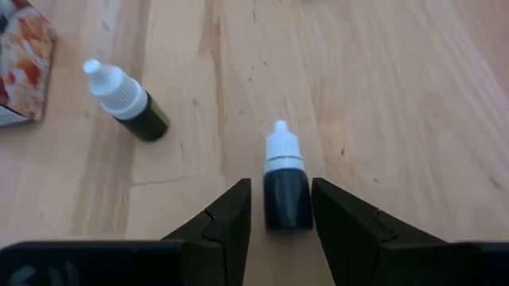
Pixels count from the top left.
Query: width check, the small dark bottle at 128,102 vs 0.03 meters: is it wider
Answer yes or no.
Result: no
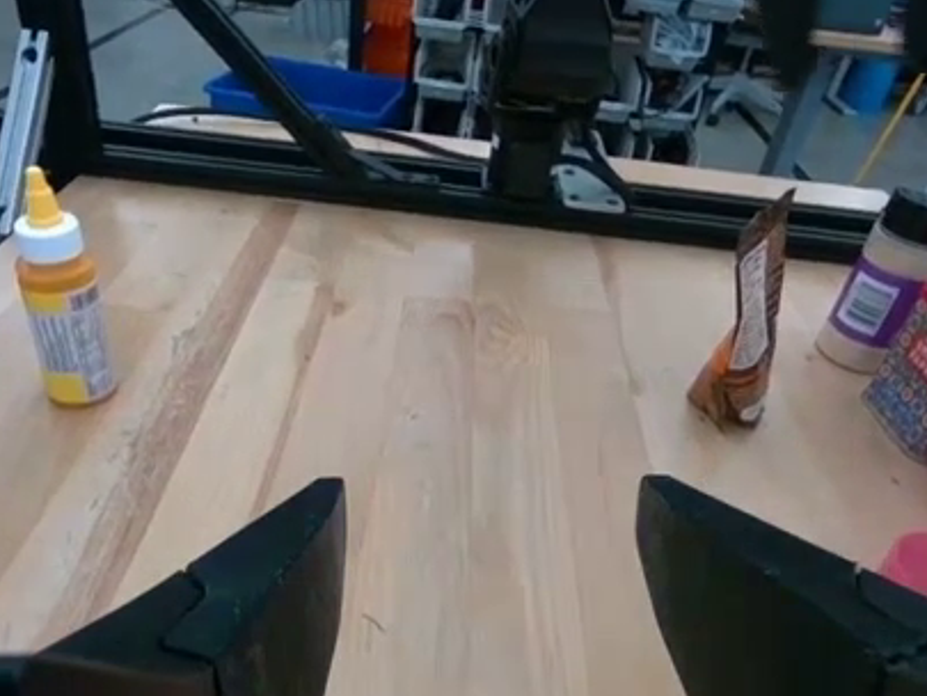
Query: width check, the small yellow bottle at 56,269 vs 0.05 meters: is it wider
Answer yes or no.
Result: no
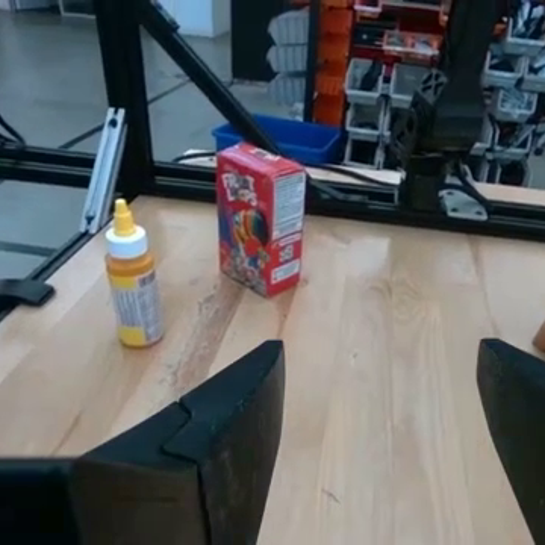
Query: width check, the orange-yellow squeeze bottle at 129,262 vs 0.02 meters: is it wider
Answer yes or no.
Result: yes
